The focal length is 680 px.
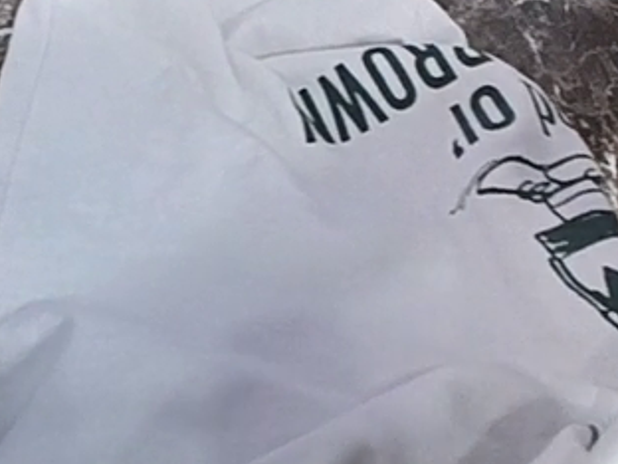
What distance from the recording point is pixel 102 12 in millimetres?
260

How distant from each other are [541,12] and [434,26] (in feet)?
0.575

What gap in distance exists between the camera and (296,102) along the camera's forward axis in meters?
0.277

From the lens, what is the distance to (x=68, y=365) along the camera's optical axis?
176 mm

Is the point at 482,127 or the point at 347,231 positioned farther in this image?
the point at 482,127

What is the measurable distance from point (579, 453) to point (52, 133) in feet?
0.650

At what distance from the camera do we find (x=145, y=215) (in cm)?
22.7

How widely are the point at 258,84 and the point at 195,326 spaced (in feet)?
0.384

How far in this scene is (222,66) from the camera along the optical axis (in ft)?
0.901

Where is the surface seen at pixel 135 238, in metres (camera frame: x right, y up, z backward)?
(-0.057, -0.002, -0.220)

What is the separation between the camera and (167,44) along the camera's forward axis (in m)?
0.268

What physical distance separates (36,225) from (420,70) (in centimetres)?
16.5

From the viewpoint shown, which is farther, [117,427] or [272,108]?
[272,108]

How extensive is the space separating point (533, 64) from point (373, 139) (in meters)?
0.191

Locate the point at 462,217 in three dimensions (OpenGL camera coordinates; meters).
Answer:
(0.057, 0.006, -0.248)

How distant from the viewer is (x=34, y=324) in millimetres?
187

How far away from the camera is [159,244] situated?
22.1 centimetres

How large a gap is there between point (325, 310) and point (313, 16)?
0.146 meters

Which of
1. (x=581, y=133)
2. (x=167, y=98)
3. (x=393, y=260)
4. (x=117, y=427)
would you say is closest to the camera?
(x=117, y=427)

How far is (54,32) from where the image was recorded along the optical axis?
25.1 centimetres

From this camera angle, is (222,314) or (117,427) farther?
(222,314)

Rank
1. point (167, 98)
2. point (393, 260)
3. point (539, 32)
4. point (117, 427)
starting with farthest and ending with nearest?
point (539, 32) → point (167, 98) → point (393, 260) → point (117, 427)

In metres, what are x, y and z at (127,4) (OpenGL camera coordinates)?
(-0.072, 0.096, -0.266)
